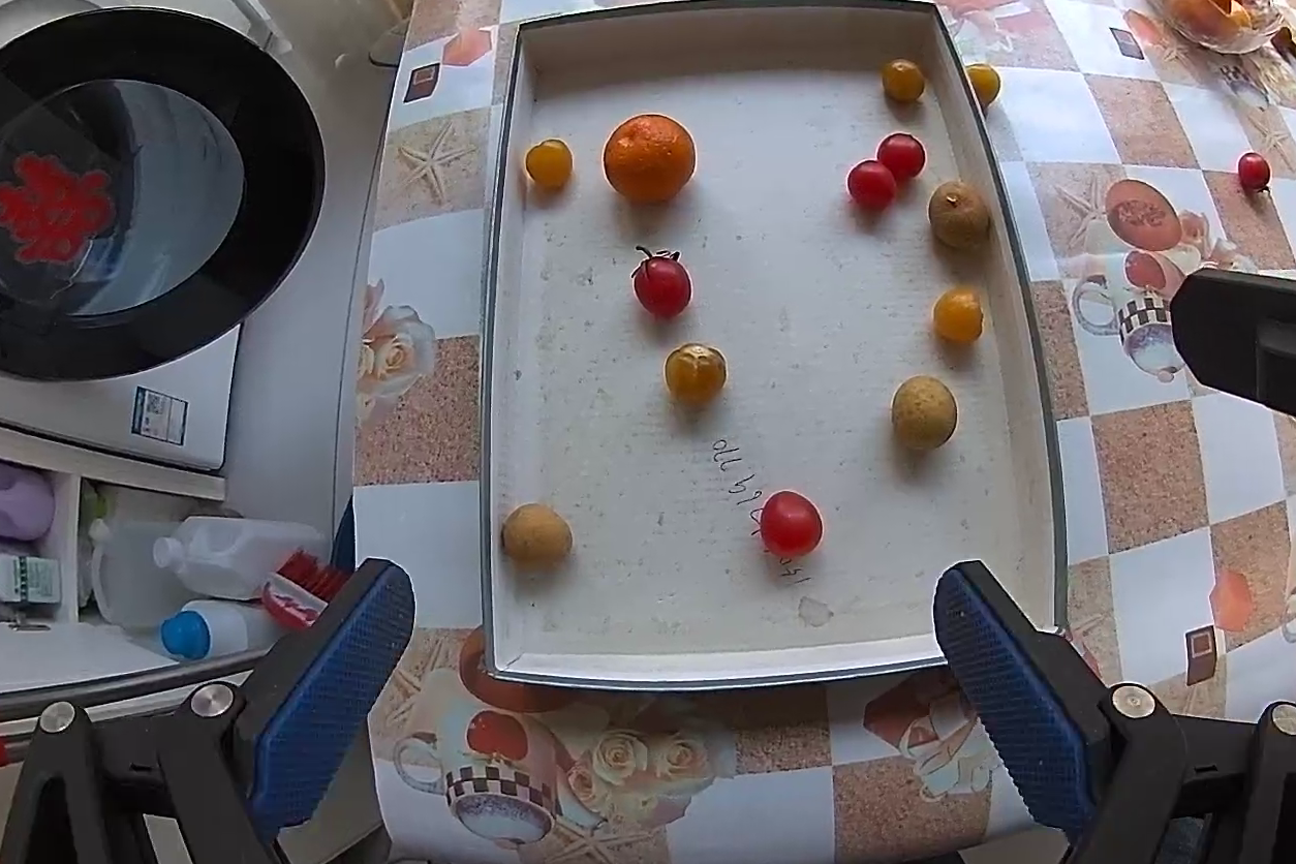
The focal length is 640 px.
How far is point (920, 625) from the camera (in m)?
0.220
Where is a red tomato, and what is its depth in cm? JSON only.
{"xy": [790, 526], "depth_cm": 21.9}
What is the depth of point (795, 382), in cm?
24.6
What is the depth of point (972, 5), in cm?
29.2
